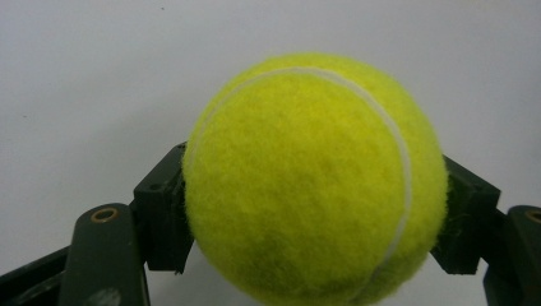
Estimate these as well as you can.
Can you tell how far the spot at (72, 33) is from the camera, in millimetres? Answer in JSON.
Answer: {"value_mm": 162}
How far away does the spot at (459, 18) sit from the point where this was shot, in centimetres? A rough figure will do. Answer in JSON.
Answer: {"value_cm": 23}
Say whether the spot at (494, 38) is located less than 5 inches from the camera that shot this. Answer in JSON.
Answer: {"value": false}
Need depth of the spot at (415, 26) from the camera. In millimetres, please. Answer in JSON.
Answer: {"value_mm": 220}
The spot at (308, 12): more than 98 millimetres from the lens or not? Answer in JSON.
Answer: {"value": true}
